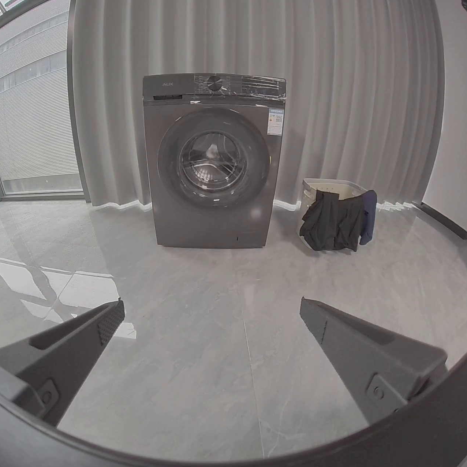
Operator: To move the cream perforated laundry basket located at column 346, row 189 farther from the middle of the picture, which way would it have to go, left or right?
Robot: right
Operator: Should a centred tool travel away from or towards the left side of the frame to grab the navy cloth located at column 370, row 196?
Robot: away from
